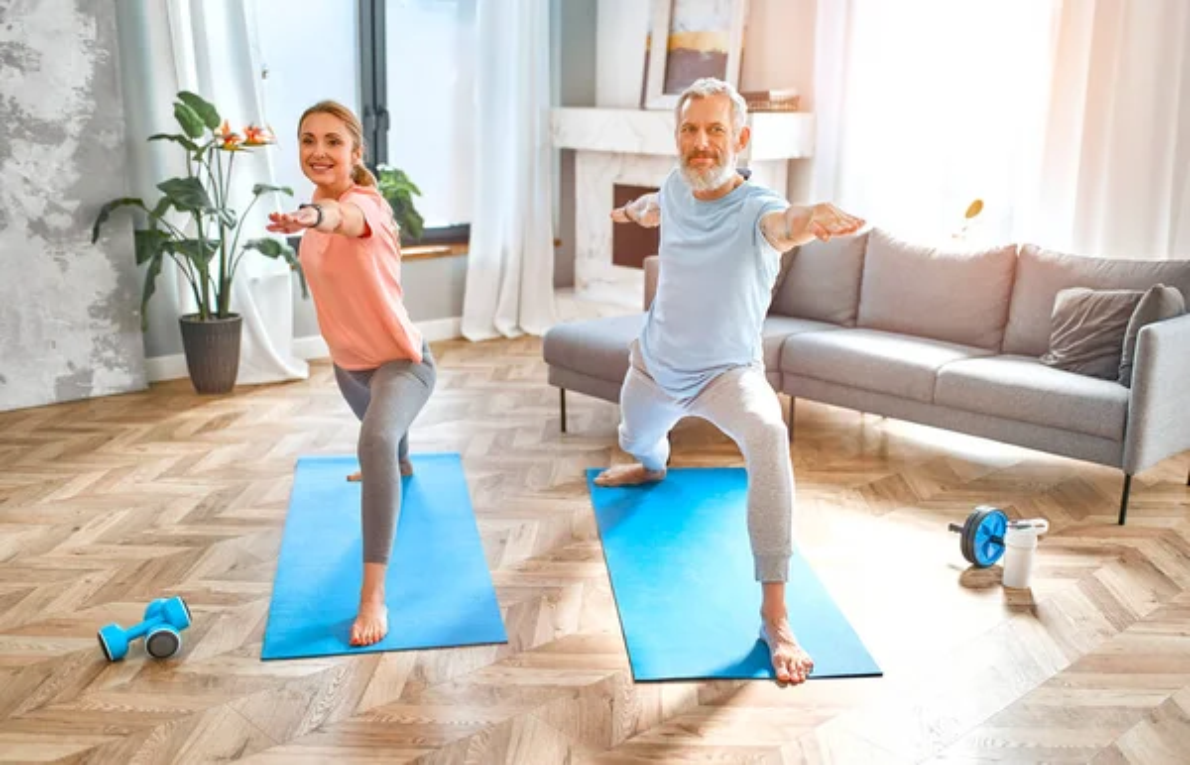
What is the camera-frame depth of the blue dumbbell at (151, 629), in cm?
283.4
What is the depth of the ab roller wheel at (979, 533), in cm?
339.1
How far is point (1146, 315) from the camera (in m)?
3.980
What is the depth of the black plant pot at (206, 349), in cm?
527.7
